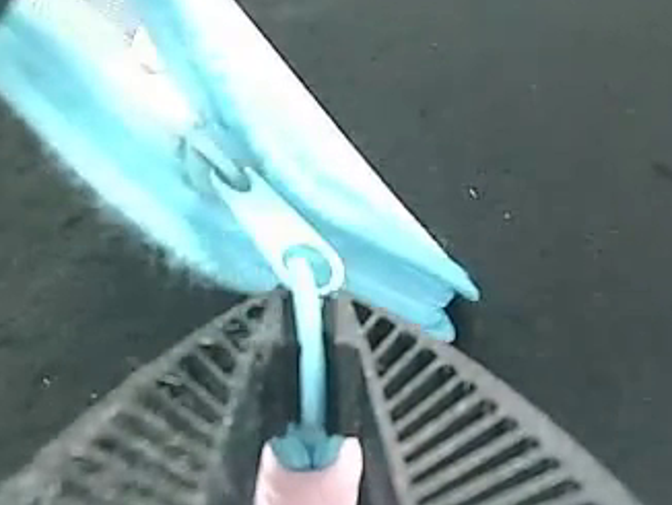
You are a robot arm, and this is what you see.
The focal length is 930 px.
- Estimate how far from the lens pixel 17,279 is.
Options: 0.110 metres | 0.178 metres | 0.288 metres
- 0.288 metres
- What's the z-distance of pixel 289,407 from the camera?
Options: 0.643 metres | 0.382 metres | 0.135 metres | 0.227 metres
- 0.135 metres
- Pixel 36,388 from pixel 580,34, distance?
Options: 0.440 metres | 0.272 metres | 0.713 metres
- 0.272 metres
